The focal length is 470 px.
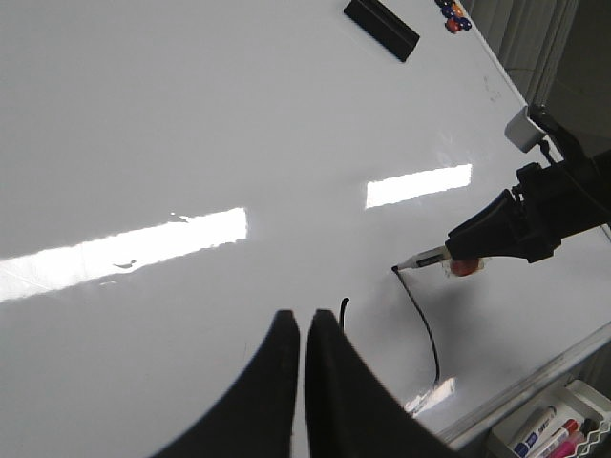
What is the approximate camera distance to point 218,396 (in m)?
0.34

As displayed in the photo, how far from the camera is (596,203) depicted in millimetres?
383

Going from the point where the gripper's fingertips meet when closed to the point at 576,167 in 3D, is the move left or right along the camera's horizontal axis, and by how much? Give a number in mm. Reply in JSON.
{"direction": "right", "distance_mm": 221}

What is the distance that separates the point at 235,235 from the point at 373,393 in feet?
1.14

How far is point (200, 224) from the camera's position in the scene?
0.40m

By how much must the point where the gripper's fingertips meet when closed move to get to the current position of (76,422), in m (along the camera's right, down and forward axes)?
(-0.141, 0.098, 0.177)

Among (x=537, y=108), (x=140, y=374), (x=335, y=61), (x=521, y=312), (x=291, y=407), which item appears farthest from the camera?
(x=335, y=61)

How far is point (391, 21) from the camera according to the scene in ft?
2.37

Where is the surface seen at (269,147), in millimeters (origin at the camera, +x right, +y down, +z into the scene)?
(-38, -66, 494)

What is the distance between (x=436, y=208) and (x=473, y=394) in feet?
0.72

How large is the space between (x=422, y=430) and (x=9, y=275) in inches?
12.84

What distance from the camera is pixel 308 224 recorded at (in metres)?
0.47

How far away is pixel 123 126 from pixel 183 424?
0.818 feet

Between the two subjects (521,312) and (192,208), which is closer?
(192,208)

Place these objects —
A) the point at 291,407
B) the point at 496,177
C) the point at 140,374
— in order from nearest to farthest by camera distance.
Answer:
the point at 291,407 < the point at 140,374 < the point at 496,177

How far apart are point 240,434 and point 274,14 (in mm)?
620

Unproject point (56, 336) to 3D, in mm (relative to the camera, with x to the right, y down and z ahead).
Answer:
(-163, 83, 311)

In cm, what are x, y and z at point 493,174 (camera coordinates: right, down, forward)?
(27.5, -5.3, 69.7)

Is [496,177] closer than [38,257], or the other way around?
[38,257]

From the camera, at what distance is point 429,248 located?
21.41 inches

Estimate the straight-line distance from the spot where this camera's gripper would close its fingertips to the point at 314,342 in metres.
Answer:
0.02

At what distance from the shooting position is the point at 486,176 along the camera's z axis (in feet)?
2.24

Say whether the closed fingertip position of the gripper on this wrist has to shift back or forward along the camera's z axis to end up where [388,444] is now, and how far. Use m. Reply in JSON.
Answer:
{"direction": "back", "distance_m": 0.052}

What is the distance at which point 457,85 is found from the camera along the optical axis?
778 millimetres

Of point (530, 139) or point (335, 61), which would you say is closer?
point (530, 139)

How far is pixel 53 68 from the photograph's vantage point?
40.7 centimetres

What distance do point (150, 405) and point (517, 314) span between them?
0.44 metres
